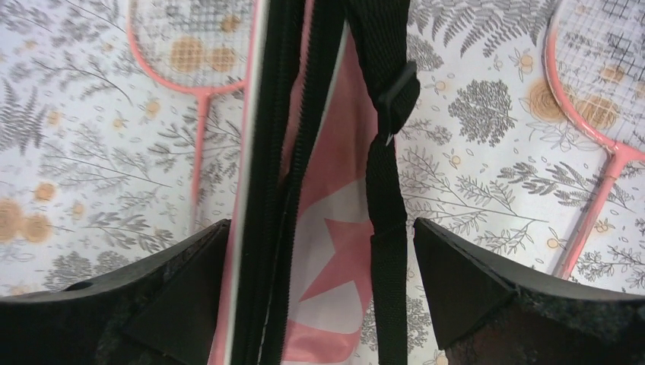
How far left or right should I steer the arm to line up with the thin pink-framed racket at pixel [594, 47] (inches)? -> 9.6 in right
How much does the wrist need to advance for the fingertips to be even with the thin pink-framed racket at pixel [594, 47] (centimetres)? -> 20.4 cm
